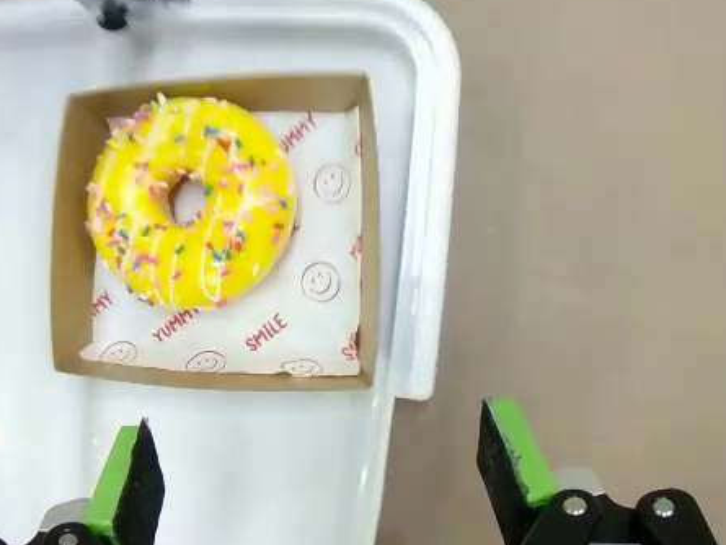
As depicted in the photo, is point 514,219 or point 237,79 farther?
point 514,219

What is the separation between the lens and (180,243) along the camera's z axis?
0.23 metres

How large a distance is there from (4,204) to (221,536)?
0.21 m

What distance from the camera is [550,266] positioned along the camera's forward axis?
10.28 inches

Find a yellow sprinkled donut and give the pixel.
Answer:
(193, 224)

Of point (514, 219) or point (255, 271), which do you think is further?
point (514, 219)

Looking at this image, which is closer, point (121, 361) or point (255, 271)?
point (255, 271)

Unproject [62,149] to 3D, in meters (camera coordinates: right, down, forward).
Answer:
(-0.136, -0.056, 0.240)

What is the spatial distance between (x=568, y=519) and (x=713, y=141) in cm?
24.3

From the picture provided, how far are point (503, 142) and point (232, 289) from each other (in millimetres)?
139

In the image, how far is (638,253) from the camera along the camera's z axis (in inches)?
10.20

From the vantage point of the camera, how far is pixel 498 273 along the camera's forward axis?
0.861ft

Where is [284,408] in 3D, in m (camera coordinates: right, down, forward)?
(-0.034, 0.061, 0.258)

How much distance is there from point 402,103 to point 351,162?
0.03 metres

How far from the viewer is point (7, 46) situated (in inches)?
10.85

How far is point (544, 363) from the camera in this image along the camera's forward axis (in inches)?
10.23

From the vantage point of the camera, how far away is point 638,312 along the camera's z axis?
0.26 metres

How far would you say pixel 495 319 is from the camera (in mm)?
262
